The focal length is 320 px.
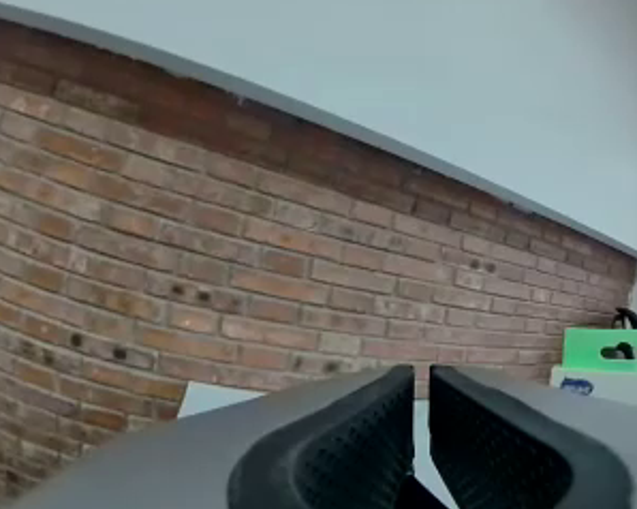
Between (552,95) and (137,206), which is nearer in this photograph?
(137,206)

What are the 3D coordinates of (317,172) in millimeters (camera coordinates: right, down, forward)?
(-7, -203, 798)

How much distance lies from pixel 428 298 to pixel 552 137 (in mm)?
667

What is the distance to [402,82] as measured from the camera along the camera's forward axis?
2.229 feet

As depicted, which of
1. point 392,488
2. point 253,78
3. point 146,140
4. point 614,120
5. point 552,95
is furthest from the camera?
point 614,120

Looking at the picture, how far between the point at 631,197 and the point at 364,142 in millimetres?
1241

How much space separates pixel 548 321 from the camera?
1031 mm

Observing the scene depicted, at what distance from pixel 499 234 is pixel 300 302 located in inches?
26.20

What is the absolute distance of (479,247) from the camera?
0.93m

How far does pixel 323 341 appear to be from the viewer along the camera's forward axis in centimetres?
83.9

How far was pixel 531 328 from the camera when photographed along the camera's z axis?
3.311 feet

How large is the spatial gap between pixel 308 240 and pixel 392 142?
313 mm

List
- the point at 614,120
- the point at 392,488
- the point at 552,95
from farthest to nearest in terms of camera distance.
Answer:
the point at 614,120 > the point at 552,95 > the point at 392,488

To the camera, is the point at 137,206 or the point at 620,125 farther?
the point at 620,125

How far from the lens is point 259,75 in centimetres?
61.6

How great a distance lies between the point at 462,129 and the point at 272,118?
0.48 metres

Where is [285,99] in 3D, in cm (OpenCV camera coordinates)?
(-8.2, -32.2, 65.1)

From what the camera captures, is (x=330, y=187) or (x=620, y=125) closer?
(x=330, y=187)

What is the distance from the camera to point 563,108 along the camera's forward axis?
810mm

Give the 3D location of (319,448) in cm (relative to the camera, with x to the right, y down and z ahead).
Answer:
(-0.2, 4.6, 7.5)

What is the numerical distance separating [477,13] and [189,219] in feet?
3.16

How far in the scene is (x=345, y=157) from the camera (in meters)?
0.81

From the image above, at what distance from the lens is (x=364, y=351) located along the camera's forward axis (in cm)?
86.4
